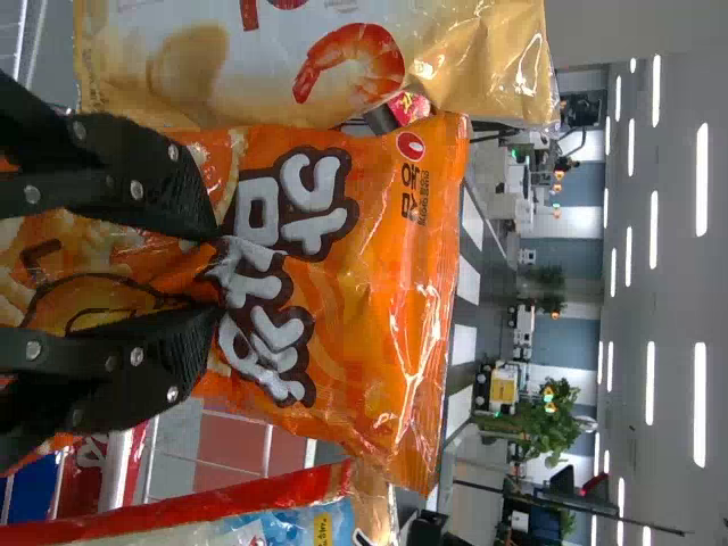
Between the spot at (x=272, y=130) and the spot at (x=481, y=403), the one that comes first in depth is the spot at (x=272, y=130).
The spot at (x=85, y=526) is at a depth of 17.8 centimeters.
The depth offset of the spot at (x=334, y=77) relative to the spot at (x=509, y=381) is -615.1 centimeters.
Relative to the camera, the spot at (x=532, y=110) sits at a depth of 19.8 centimeters.
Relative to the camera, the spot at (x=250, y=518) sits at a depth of 18.9 centimeters.
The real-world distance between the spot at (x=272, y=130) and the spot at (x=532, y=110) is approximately 11.4 centimeters.
